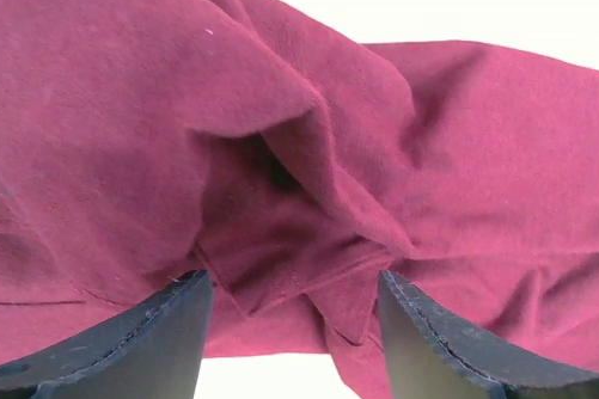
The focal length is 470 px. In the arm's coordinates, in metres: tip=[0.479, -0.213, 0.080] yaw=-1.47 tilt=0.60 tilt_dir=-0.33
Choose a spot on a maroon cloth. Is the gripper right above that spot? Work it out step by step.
Maroon cloth: pixel (142, 121)
Spot straight below the gripper: (276, 249)
Gap right in the picture ≈ -0.039 m
Gap up in the picture ≈ 0.053 m
Picture right, in the arm's axes = (cos(yaw), sin(yaw)) = (cos(-1.47), sin(-1.47)) = (0.101, -0.995)
Picture up, in the arm's axes = (-sin(yaw), cos(yaw)) = (0.995, 0.101)
Move = gap right * picture right + gap up * picture up = -0.039 * (0.101, -0.995) + 0.053 * (0.995, 0.101) = (0.049, 0.044) m
New position = tip + move = (0.479, -0.213) + (0.049, 0.044) = (0.528, -0.169) m
Length of the move = sqrt(0.049^2 + 0.044^2) = 0.066 m
Lined up (within 0.02 m)? 0.066 >= 0.02, so no
